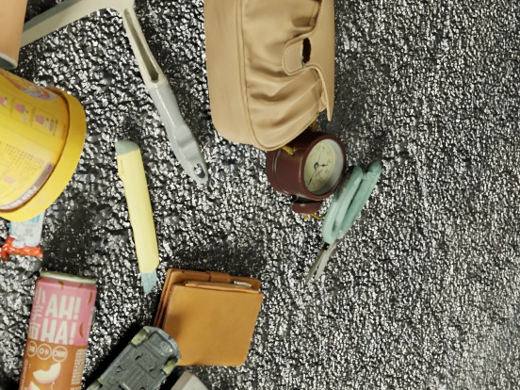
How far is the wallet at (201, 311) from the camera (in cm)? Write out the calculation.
Edge pixels: (154, 317), (257, 317)
Physical size across the line of sight: about 11.3 cm
Size in the image = 257 - 154 = 103 px
Focal length: about 860 px
Depth = focal length * physical size / size in the image = 860 * 11.3 / 103 = 94.3 cm
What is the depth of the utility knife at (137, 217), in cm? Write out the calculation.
Edge pixels: (124, 140), (155, 286)
Physical size across the line of sight: about 15.0 cm
Size in the image = sqrt((155 - 124)^2 + (286 - 140)^2) = 149 px
Depth = focal length * physical size / size in the image = 860 * 15.0 / 149 = 86.6 cm
